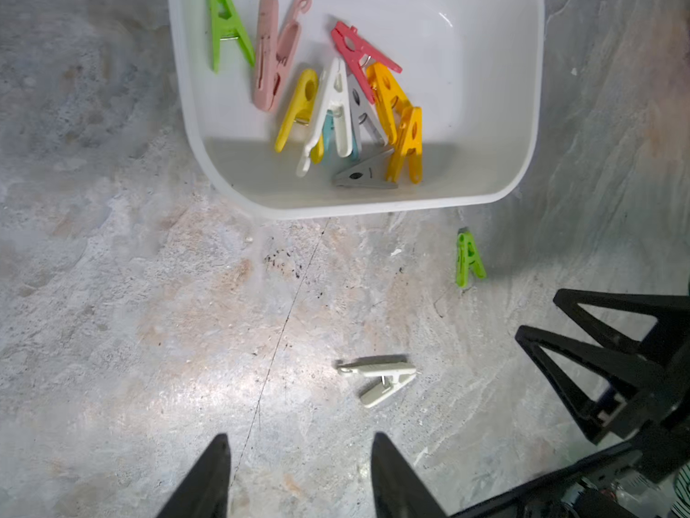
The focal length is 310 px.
From the wrist camera's view, if the gripper slides right, is it moving toward or away from the yellow clothespin at (x=408, y=146)?
A. toward B. away from
A.
Which gripper side, left or right, should face away from the yellow clothespin at (x=408, y=146) for a sideways push, as the camera sees it?
A. left B. right
A.
